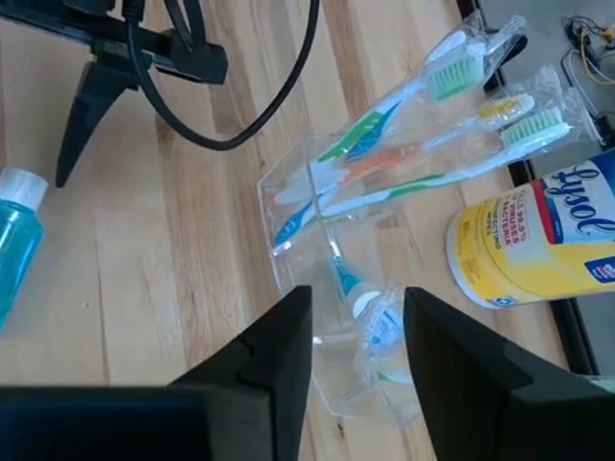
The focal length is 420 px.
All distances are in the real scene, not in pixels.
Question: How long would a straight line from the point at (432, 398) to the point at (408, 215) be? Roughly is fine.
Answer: about 32 centimetres

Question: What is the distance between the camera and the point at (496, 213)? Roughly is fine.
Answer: about 36 centimetres

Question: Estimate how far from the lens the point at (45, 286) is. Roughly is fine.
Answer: about 24 centimetres

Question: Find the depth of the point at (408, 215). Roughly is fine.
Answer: about 39 centimetres

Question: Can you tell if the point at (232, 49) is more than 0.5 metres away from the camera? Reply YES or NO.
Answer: NO

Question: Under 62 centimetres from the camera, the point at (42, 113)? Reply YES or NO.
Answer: YES

